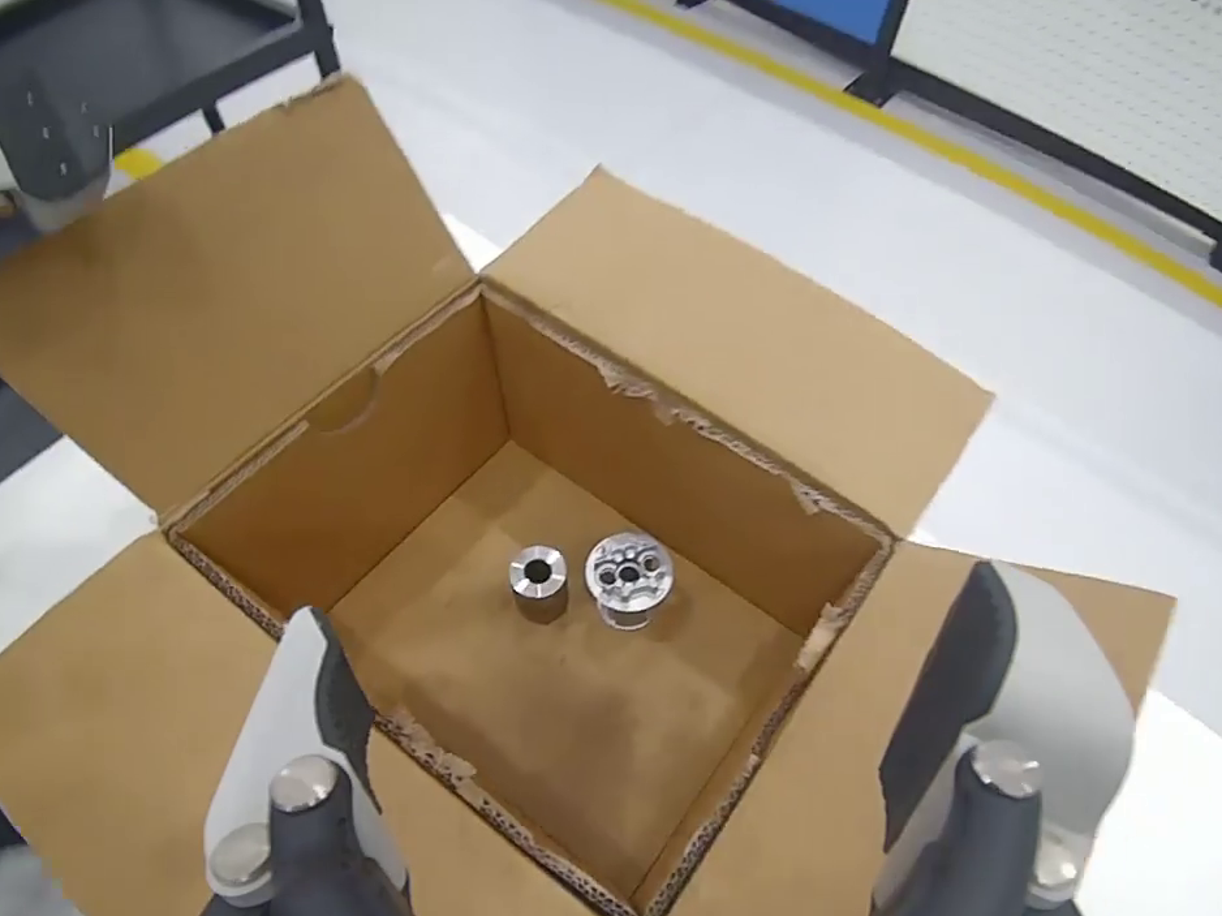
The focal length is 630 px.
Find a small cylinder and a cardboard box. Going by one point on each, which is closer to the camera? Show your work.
Small cylinder: pixel (539, 566), depth ≈ 42.5 cm
Cardboard box: pixel (349, 422), depth ≈ 36.9 cm
Depths: 36.9 < 42.5
Closer to the camera: cardboard box
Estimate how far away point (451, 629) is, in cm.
44.1
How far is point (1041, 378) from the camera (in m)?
1.524
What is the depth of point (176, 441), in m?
0.302
